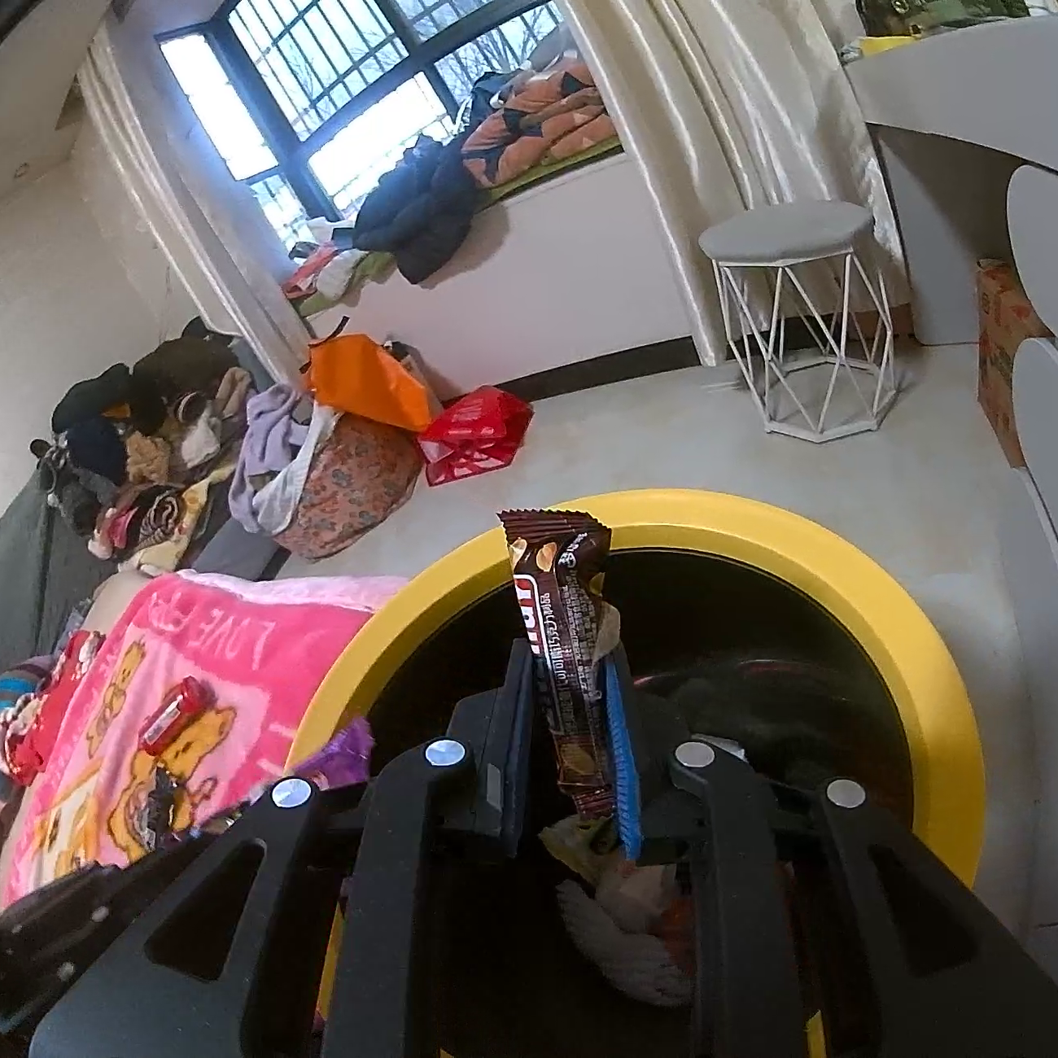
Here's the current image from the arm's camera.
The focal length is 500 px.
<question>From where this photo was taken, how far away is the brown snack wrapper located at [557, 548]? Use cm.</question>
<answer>Around 11.8 centimetres.</answer>
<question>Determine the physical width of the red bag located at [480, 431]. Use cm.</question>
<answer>Around 36.6 centimetres.</answer>
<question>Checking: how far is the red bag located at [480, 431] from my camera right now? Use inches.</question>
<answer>Around 56.7 inches.</answer>
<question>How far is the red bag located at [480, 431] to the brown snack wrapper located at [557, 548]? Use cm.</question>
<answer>Around 137.9 centimetres.</answer>
